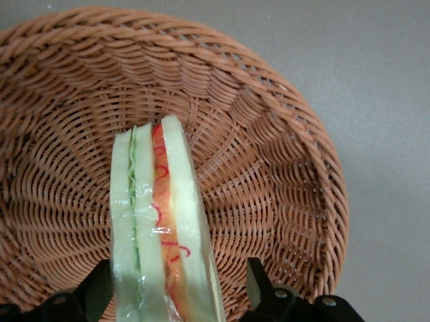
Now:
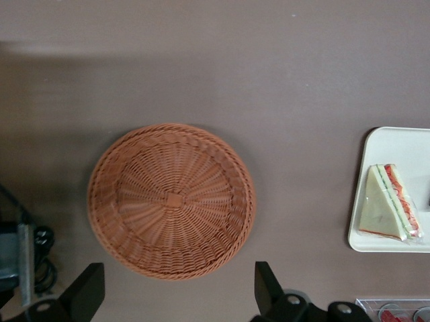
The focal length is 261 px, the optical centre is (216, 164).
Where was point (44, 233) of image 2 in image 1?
out of view
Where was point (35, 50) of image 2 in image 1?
out of view
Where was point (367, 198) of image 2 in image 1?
out of view
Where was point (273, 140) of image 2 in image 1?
[395, 178]
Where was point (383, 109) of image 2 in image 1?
out of view
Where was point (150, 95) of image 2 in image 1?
out of view
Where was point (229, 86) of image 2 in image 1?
[371, 22]
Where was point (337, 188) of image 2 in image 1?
out of view
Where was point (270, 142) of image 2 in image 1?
[387, 180]
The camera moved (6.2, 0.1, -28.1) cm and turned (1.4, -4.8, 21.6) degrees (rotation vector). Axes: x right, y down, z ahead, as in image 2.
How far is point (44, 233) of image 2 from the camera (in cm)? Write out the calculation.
Same point in image 1: out of view, so can't triangulate
Depth ≈ 48.4 cm
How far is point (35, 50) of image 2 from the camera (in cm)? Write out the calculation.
Same point in image 1: out of view, so can't triangulate
Depth ≈ 43.9 cm
